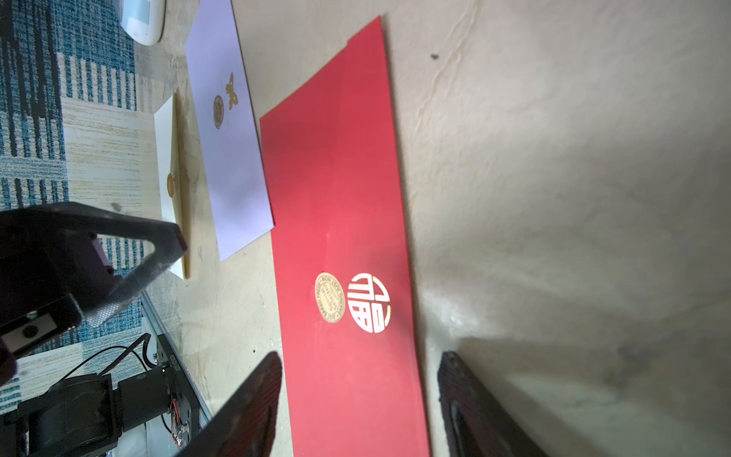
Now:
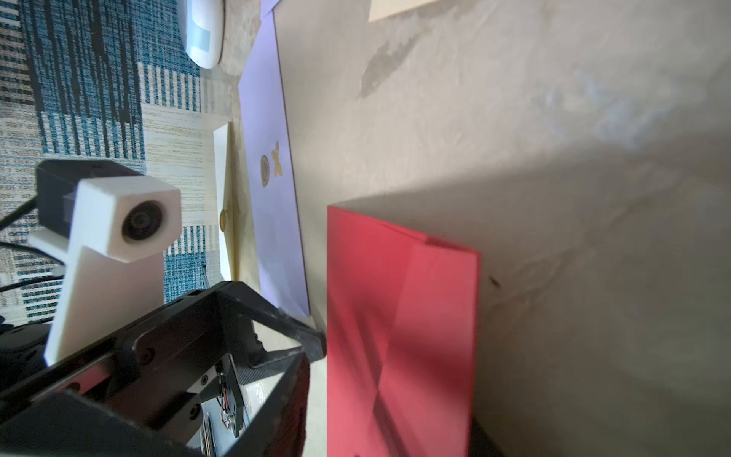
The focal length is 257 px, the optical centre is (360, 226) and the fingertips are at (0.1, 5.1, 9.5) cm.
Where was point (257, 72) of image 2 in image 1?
[206, 23]
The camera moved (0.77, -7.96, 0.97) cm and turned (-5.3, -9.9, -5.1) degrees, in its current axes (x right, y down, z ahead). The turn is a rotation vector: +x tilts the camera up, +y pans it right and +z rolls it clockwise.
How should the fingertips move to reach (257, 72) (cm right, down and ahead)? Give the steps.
Match in image 1: (206, 23)
Lens distortion: small
Corrected for the turn = (206, 23) rotated by (5.3, 9.9, 5.1) degrees = (271, -11)
Shift in y = -11 - 72 = -83 px
Pixels from centre = -11 - 226 = -237 px
Depth = (focal length · move down - pixels from centre · move ahead) / shift = (257 · (-7.96) - (-237) · 0.97) / (-83) = (-2045.72 - (-229.89)) / (-83) = -1815.83 / (-83) = 21.9 cm
Right of the camera ≈ -8.8 cm
Down from the camera ≈ -12.3 cm
From the fingertips = (right, down, depth) - fingertips = (-8.8, -12.3, 21.9) - (0.1, 5.1, 9.5) = (-8.9, -17.4, 12.4) cm
If I closed now, would that point be between the fingertips? no
